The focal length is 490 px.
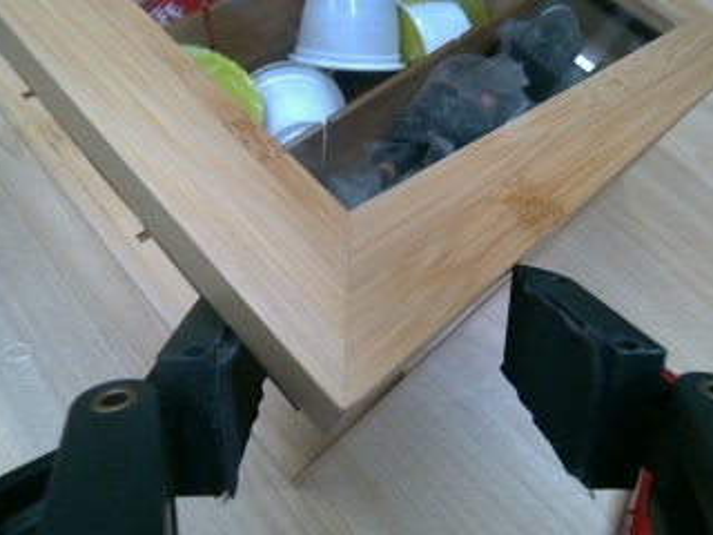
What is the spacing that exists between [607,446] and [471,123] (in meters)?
0.137

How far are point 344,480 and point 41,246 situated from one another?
0.166 m

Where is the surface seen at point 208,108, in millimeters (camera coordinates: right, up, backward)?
(-26, 28, -86)

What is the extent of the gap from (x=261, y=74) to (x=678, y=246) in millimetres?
219

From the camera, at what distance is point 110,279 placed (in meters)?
0.208

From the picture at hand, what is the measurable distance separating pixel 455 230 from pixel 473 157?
0.77 inches

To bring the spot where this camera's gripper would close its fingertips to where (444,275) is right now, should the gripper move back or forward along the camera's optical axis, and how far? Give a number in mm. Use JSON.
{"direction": "back", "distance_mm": 32}

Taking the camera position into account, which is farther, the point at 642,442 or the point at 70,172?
the point at 70,172

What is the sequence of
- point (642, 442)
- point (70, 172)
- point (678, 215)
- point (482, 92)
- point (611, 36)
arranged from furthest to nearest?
point (678, 215)
point (611, 36)
point (482, 92)
point (70, 172)
point (642, 442)

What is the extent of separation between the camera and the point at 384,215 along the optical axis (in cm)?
8.4

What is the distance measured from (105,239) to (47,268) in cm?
10.0

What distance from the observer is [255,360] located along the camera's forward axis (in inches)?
3.19

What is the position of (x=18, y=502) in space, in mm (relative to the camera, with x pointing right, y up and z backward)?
(-43, -30, -60)

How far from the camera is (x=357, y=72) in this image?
0.199 meters

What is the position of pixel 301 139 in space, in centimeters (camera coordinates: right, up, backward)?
(-1.8, 4.3, -16.0)

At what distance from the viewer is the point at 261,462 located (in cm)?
18.4

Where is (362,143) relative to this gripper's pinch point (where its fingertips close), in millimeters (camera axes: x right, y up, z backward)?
(-4, 53, -72)

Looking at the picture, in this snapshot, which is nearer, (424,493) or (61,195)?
(424,493)

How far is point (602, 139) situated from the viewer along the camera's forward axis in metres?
0.115

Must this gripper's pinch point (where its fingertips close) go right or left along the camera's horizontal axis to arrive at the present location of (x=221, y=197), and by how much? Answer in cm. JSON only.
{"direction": "left", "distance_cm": 2.8}

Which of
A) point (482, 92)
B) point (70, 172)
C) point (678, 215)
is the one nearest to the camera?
point (70, 172)

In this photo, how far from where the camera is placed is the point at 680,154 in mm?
275

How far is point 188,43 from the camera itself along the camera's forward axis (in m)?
0.185

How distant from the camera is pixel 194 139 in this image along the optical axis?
0.267 feet

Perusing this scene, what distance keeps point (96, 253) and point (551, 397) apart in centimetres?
20.0

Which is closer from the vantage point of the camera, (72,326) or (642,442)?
(642,442)

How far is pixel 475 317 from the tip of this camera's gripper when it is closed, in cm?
11.8
